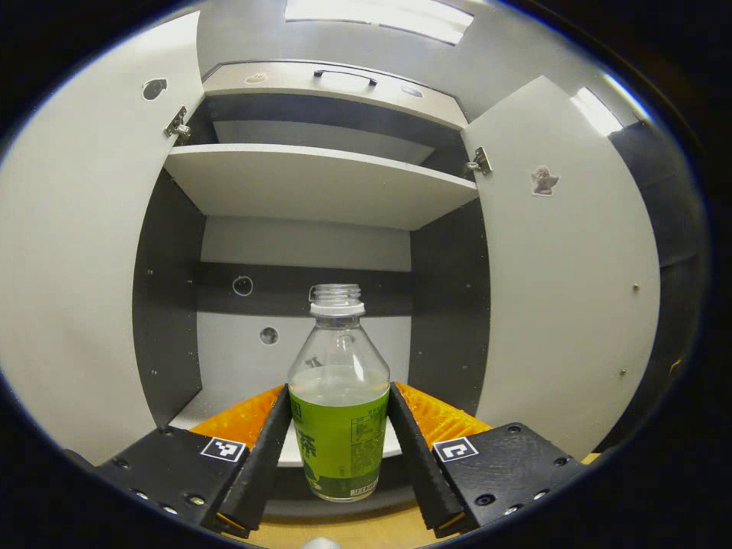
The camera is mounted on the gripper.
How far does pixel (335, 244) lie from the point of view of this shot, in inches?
20.4 inches
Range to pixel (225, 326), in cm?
42.1 centimeters
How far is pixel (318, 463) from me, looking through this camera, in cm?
10.6 centimeters
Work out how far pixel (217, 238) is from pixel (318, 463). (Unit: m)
0.477 meters
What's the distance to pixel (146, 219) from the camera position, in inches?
7.7 inches
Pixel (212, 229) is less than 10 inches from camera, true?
no
